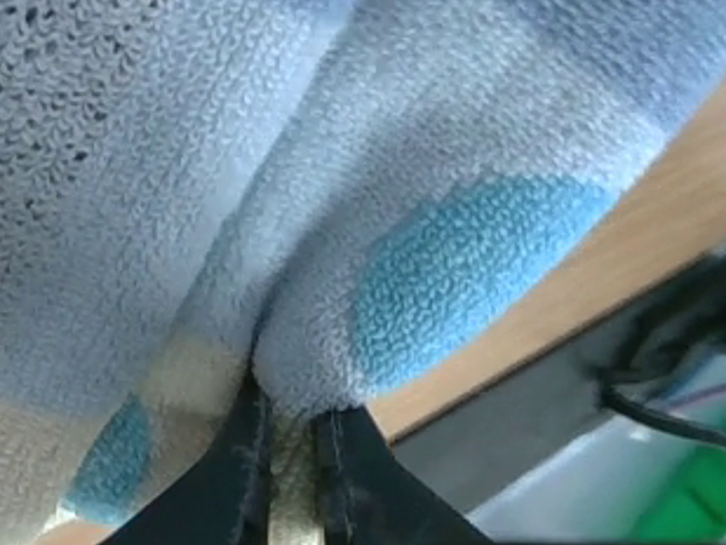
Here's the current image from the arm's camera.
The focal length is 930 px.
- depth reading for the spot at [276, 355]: 126 millimeters
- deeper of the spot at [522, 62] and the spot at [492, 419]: the spot at [492, 419]
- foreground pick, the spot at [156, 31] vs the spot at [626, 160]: the spot at [156, 31]
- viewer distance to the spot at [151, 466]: 142 millimeters
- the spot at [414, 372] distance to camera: 129 millimeters
